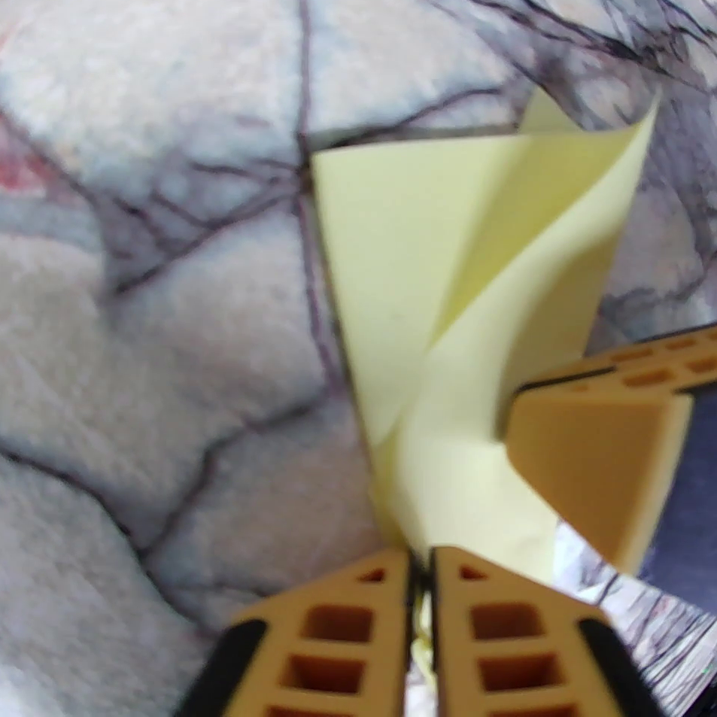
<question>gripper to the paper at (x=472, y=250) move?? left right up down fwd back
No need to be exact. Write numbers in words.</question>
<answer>right two centimetres; up five centimetres; forward three centimetres</answer>
